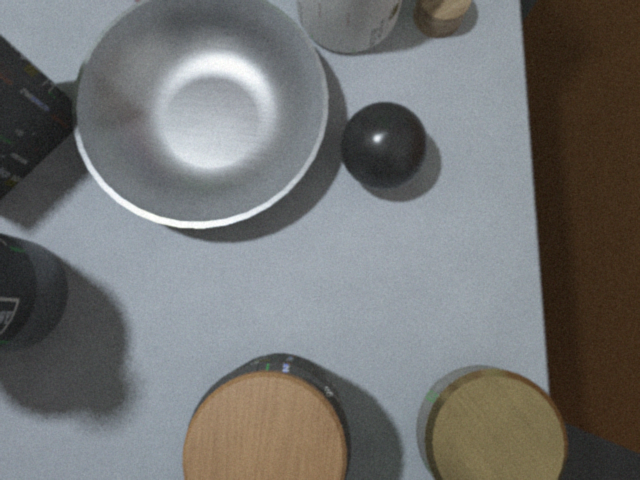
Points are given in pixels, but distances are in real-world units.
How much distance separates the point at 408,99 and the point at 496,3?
3.96 inches

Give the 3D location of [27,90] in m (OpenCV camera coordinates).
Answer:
(-0.172, -0.088, 0.306)

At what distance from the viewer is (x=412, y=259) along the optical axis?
0.36 meters

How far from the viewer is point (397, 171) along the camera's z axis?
0.32 metres

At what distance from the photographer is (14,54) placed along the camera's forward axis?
0.920 feet

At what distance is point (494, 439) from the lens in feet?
1.00

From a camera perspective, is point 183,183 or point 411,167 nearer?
point 411,167

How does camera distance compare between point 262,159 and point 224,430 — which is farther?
point 262,159

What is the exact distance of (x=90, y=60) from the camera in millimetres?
336

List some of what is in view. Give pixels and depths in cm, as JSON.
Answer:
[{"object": "bowl", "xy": [200, 109], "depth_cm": 36.7}]

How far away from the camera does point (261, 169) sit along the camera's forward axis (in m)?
0.36

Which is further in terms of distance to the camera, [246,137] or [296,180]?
[246,137]

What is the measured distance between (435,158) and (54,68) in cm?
28.1

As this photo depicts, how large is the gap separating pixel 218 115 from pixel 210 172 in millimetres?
42

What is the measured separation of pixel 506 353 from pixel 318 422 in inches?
6.40

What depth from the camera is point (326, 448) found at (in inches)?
9.51

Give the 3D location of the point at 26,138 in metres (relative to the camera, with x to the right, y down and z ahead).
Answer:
(-0.189, -0.065, 0.335)

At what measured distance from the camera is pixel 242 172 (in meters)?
0.36
